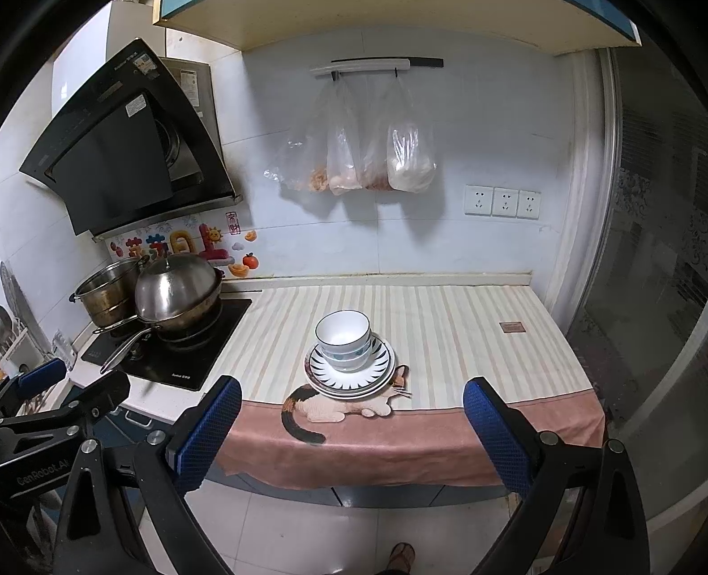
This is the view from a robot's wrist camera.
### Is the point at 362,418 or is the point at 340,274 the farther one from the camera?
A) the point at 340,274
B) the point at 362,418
A)

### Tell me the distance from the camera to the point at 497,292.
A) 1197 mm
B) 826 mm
B)

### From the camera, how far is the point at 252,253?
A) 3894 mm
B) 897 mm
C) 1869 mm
B)

